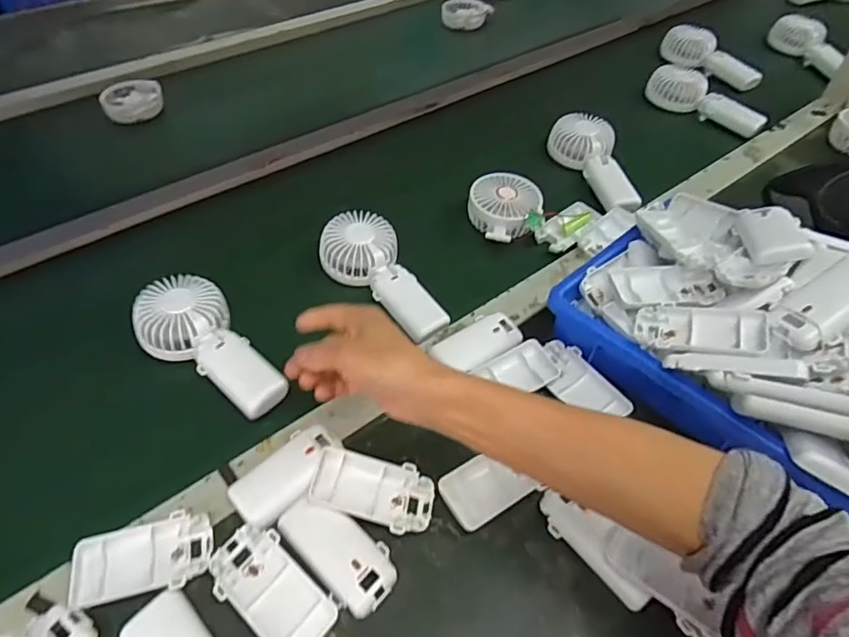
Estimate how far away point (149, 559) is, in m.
0.390
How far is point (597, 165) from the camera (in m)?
0.717
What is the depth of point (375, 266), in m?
0.580
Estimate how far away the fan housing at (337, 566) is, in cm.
39.9
